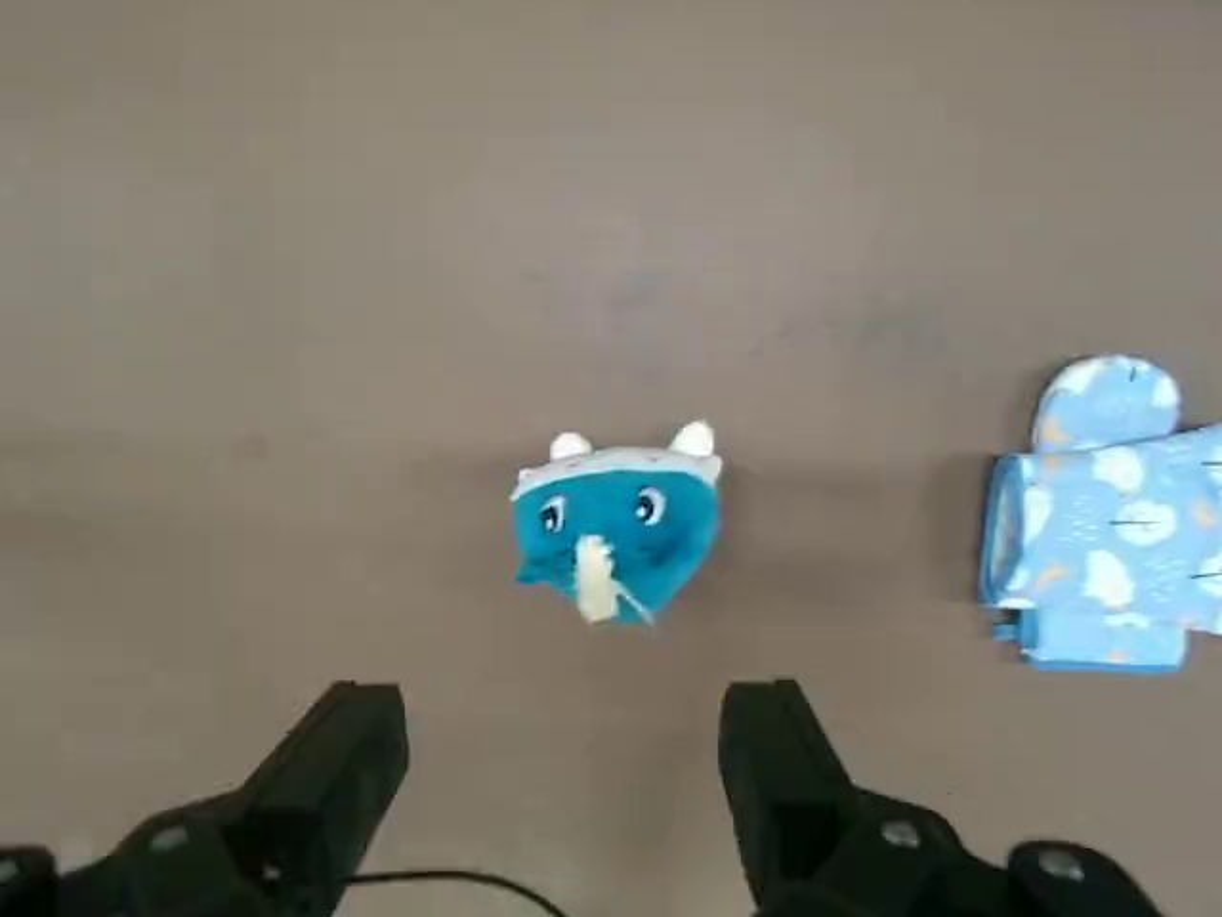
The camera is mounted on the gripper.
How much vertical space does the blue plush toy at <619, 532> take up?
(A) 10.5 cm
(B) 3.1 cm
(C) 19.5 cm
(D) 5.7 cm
(C)
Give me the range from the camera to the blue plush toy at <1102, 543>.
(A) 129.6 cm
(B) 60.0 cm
(B)
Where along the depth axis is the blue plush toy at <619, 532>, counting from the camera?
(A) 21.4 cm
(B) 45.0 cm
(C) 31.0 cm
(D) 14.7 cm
(B)
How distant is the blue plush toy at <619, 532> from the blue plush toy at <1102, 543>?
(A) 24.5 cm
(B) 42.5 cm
(B)
